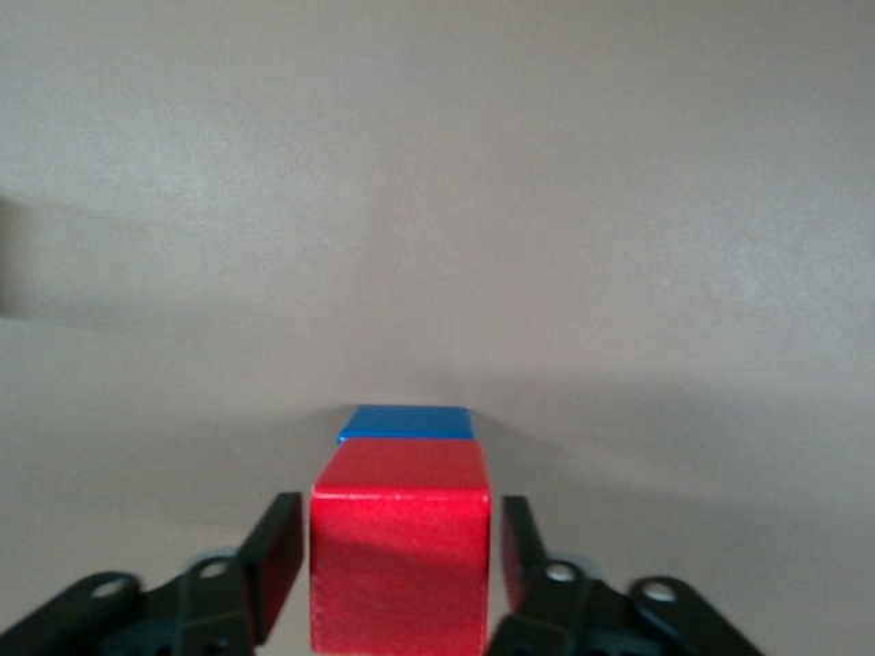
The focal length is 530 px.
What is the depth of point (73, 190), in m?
0.23
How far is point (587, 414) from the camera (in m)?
0.23
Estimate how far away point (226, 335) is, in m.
0.23
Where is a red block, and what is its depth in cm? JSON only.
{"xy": [399, 562], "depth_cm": 13.6}
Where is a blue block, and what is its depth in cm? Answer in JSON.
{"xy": [408, 421], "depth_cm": 20.9}
